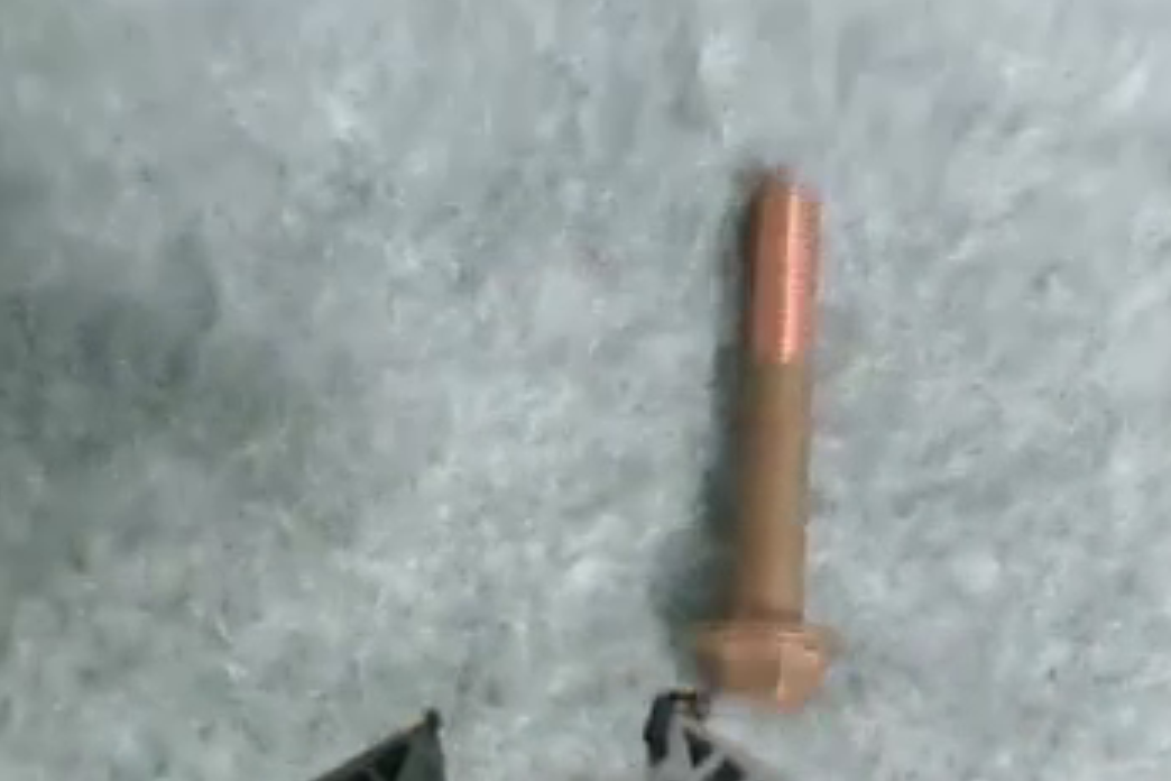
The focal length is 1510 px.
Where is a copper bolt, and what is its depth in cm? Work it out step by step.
Location: (762, 658)
Endpoints: (765, 183), (765, 701)
Span in the image = 701 - 183 = 518 px
Physical span ~ 7.4 cm
Distance = focal length * physical span / span in the image = 1510 * 7.4 / 518 = 21.6 cm
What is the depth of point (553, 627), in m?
0.211
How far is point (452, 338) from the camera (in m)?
0.217
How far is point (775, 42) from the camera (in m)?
0.226
